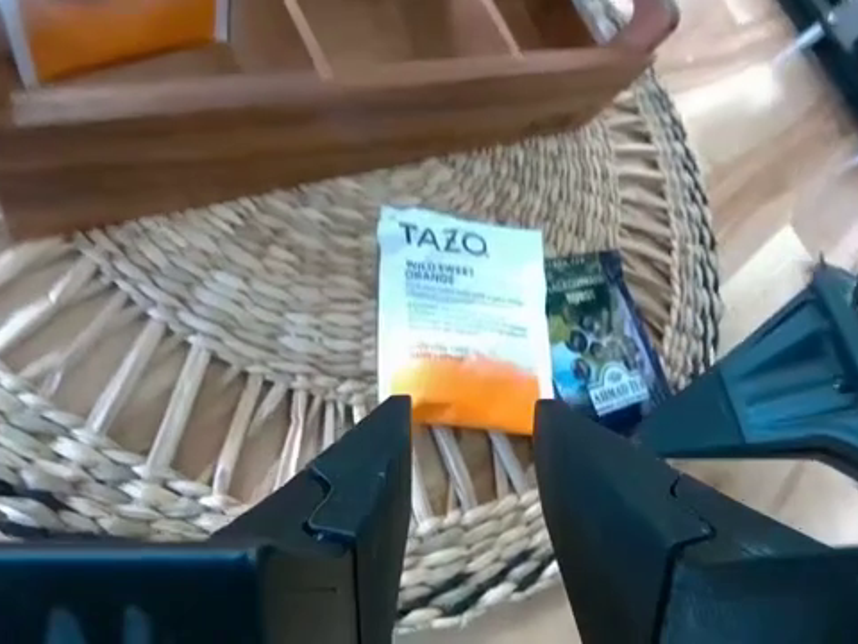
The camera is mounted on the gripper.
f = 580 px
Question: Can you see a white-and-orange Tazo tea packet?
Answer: Yes.

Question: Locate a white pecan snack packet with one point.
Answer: I can't answer that: there isn't a white pecan snack packet in the photo.

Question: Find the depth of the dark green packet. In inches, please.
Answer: 9.1 inches.

